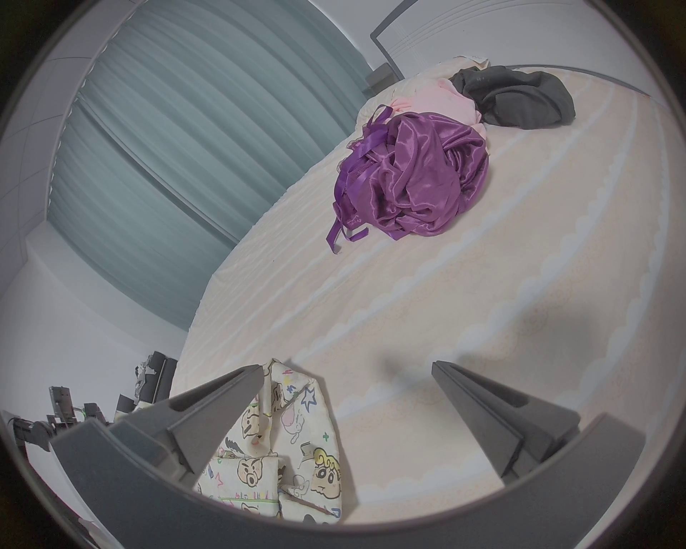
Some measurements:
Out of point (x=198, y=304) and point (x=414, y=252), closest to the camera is point (x=414, y=252).
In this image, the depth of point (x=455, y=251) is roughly 16 centimetres.
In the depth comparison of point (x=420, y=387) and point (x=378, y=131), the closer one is point (x=420, y=387).
